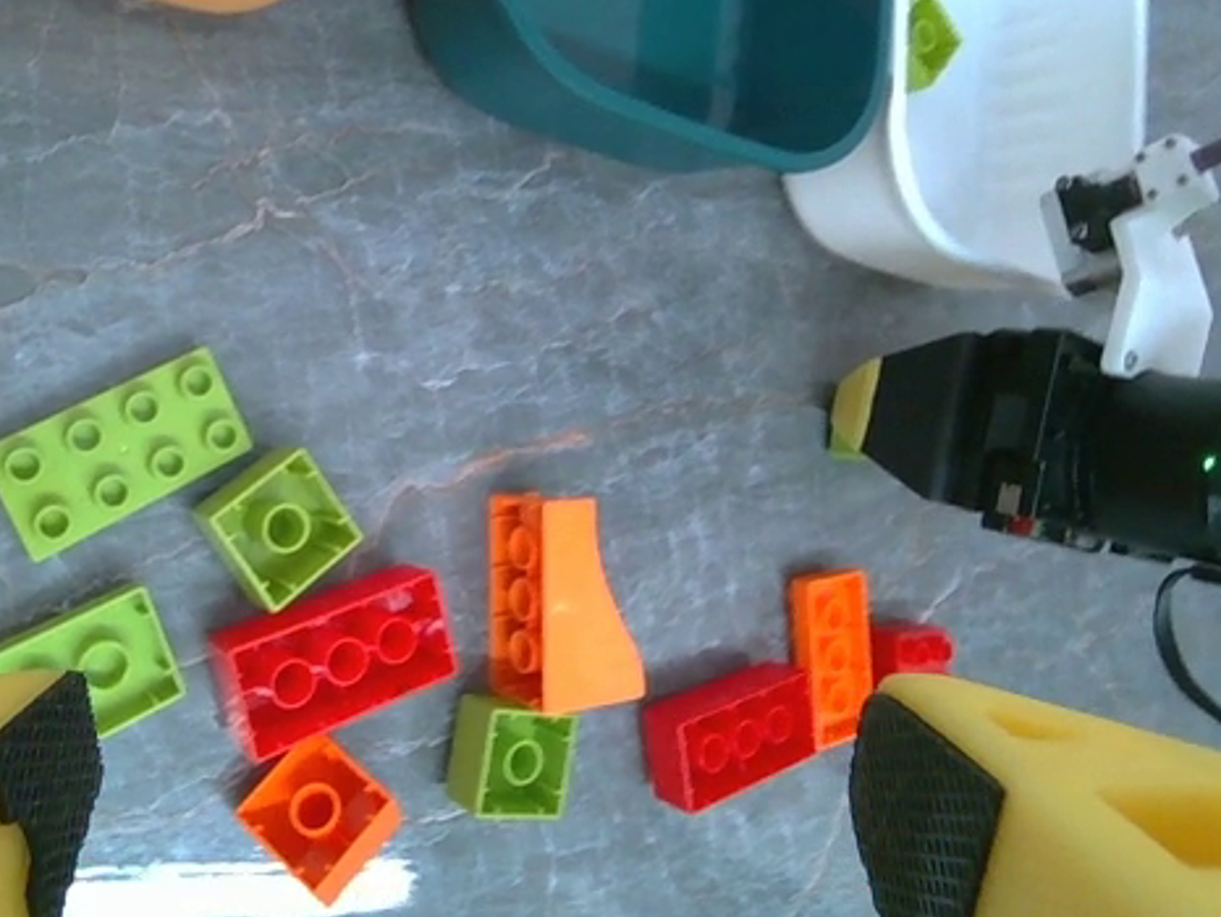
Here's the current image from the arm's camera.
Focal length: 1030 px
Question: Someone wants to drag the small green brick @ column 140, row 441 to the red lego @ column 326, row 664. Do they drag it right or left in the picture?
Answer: right

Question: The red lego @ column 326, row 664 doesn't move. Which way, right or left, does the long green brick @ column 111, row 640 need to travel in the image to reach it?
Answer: right

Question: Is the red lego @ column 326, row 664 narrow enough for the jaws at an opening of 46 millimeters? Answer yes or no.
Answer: Yes.

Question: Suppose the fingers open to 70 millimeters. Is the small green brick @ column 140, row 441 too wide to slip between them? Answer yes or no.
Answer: No.

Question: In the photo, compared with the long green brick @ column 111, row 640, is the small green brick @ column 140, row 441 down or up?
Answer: up

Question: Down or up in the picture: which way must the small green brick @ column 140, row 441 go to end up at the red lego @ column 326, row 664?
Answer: down

